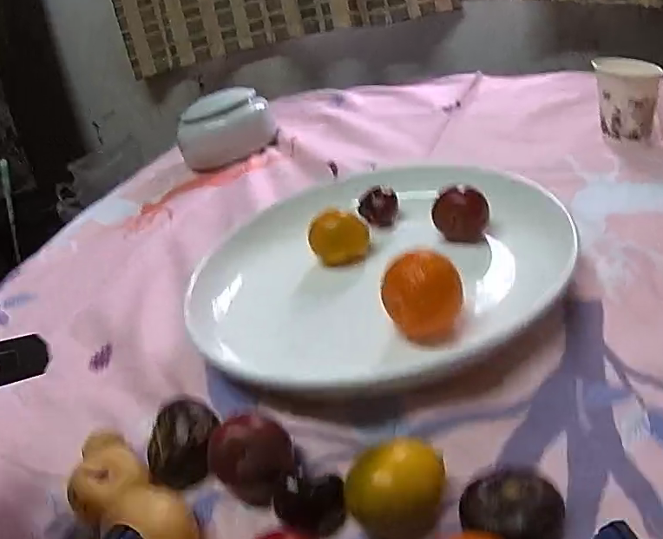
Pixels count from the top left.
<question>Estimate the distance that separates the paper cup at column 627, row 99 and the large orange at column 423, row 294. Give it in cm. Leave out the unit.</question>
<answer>33.9</answer>
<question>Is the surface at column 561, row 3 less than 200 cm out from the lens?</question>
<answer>Yes</answer>
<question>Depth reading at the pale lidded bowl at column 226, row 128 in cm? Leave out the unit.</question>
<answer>67.7</answer>
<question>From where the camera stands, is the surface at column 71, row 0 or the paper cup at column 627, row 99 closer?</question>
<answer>paper cup at column 627, row 99</answer>
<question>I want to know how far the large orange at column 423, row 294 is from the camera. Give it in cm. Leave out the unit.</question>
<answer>27.3</answer>
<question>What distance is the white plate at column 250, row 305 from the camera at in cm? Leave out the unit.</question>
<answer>36.7</answer>
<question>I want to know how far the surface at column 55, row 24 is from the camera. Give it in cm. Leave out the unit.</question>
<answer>152.9</answer>
